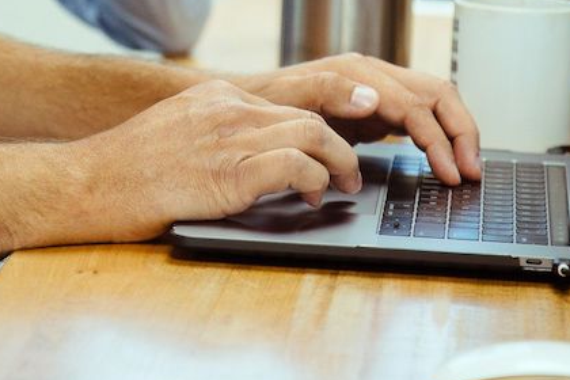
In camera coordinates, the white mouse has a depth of 1.00m.
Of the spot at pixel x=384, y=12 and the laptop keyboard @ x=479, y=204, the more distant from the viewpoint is the spot at pixel x=384, y=12.
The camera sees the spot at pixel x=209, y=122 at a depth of 1.19m.
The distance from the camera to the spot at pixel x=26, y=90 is 1.45m.
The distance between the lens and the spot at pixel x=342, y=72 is 1.31m.
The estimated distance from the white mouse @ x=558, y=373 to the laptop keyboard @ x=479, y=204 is 0.23m.
